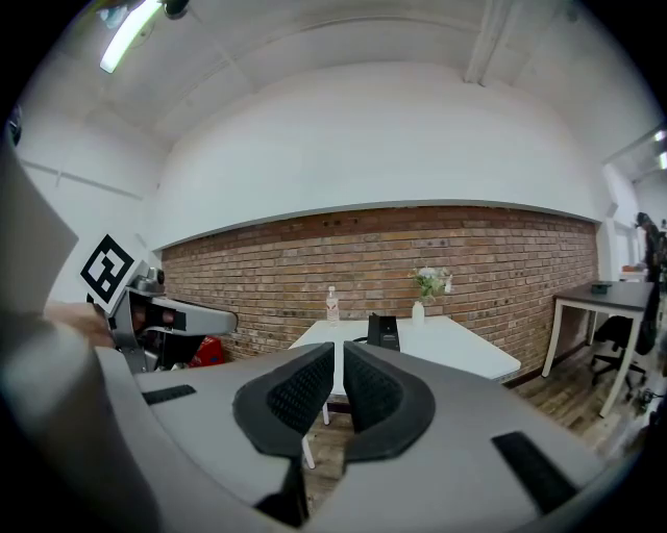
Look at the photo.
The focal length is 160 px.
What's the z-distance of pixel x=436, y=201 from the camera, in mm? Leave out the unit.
775

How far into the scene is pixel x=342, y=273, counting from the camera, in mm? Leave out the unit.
982

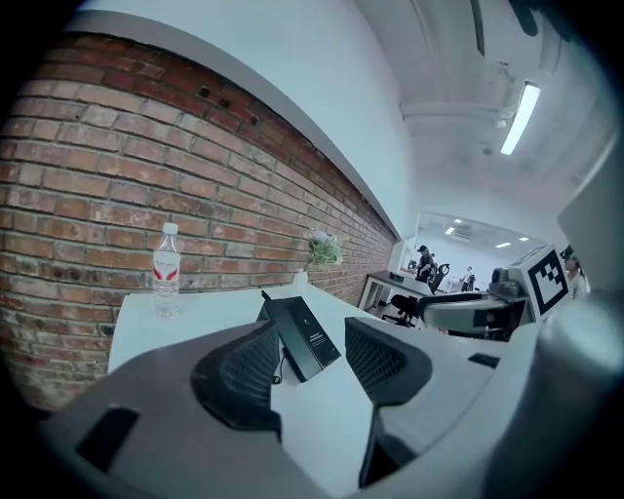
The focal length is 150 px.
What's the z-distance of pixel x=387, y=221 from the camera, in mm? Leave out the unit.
1643

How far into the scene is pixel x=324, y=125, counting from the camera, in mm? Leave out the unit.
475

